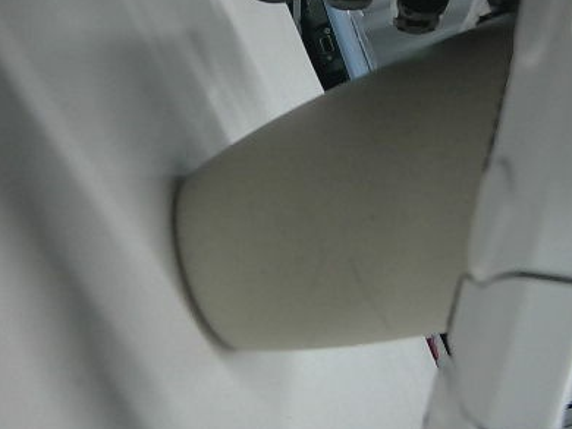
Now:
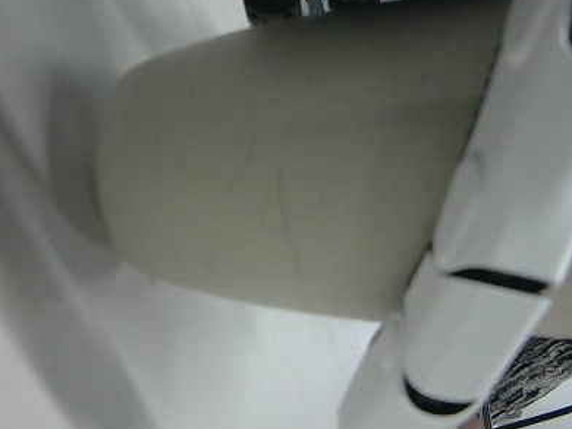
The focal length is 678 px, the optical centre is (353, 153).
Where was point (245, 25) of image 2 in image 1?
[275, 55]
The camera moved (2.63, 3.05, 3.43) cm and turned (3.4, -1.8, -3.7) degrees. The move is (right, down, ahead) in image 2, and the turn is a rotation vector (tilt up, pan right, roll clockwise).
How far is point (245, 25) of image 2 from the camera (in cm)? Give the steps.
In image 1: (275, 55)
Lens distortion: small
Without the rotation = (275, 55) rotated by (-3.4, 1.8, 3.7) degrees = (302, 92)
Disparity in y = 92 - 25 = 67 px
Pixels from centre = 92 - 153 = -61 px
Depth = (focal length * move down - pixels from centre * move ahead) / disparity = (678 * 3.05 - (-61) * 3.43) / 67 = (2067.9 - (-209.23)) / 67 = 2277.13 / 67 = 34.0 cm
